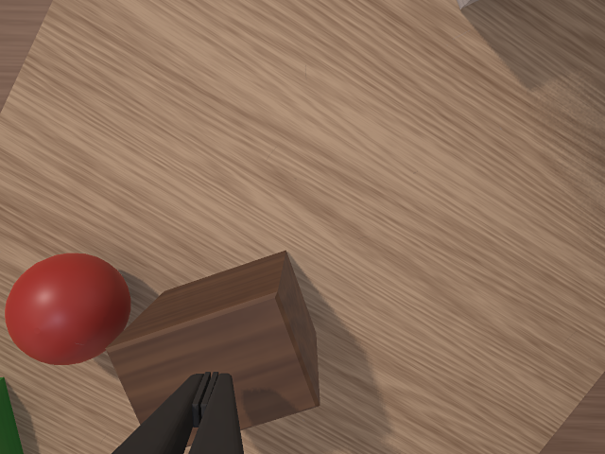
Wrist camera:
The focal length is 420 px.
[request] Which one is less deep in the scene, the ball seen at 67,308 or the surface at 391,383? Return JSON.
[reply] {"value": "ball seen at 67,308"}
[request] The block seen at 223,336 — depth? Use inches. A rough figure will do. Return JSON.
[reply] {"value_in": 5}
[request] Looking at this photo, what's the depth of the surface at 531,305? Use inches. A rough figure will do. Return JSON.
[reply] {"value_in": 7}
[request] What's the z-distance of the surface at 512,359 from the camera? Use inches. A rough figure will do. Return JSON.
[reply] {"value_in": 7}
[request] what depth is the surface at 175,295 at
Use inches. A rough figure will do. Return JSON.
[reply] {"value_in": 7}
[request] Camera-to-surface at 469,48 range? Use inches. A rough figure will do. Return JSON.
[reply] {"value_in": 7}
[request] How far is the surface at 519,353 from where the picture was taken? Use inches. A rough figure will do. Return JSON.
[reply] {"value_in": 7}
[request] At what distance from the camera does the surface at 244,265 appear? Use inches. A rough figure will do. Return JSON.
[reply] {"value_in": 7}
